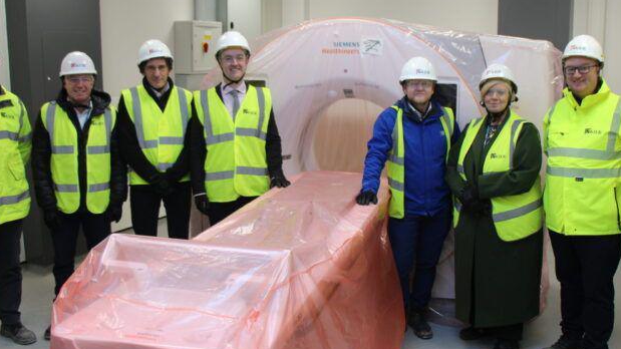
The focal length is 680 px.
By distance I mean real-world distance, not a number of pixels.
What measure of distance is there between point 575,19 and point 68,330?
487 centimetres

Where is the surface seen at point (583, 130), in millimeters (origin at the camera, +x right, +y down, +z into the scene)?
(1083, -173, 2640)

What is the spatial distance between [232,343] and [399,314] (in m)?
1.56

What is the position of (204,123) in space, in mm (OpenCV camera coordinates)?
(-501, -239, 3231)

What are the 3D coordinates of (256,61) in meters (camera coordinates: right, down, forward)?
(-0.30, -0.62, 3.76)

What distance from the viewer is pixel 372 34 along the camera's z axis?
354 centimetres

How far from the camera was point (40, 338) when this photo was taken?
131 inches

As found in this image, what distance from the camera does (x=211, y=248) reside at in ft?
6.87

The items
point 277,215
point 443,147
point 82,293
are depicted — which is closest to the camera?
point 82,293

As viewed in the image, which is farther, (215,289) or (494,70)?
(494,70)

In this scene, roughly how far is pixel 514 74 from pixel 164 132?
1.76m

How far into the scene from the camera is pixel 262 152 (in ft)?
10.8

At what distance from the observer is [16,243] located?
323 cm

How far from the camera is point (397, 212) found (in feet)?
10.4

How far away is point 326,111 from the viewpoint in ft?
13.7

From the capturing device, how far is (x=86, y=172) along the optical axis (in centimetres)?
316

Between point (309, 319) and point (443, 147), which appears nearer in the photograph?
point (309, 319)

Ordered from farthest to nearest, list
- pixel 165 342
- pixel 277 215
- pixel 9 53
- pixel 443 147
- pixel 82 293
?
pixel 9 53 > pixel 443 147 > pixel 277 215 > pixel 82 293 > pixel 165 342

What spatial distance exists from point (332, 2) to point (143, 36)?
224 cm

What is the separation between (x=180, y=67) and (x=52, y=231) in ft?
8.58

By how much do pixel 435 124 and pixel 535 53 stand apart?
717mm

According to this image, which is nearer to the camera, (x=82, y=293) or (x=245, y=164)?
(x=82, y=293)

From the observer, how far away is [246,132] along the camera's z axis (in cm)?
325
